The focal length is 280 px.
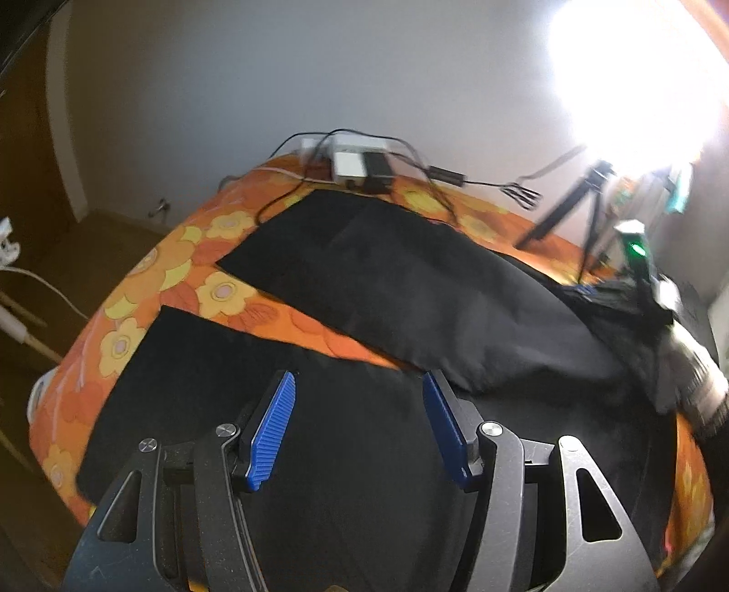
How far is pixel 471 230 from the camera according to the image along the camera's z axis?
1.249 ft

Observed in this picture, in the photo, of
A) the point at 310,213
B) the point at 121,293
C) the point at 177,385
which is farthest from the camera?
the point at 310,213

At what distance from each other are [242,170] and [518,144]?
571mm

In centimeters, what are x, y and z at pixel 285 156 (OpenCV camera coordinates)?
(-13.5, -27.1, 45.7)

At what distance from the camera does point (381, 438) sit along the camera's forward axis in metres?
0.176

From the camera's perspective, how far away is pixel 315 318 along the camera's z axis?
0.242 m

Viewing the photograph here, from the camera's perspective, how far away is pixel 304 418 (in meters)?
0.179

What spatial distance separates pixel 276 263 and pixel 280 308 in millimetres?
59

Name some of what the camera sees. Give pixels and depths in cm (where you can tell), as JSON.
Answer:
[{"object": "orange flowered cloth", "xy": [219, 292], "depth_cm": 25.0}, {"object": "green light", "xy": [636, 248]}, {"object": "bright lamp", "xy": [638, 68]}]

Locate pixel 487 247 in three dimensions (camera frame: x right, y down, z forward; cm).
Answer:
(18.2, -7.9, 35.8)

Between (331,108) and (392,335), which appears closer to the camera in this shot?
(392,335)

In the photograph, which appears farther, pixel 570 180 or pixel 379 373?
pixel 570 180

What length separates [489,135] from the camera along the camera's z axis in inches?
14.39

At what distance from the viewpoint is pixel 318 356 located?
215 millimetres

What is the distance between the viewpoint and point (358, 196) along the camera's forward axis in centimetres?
38.0

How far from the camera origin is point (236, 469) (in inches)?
2.52

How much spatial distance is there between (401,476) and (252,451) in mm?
129

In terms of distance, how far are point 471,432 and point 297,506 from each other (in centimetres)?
13.0
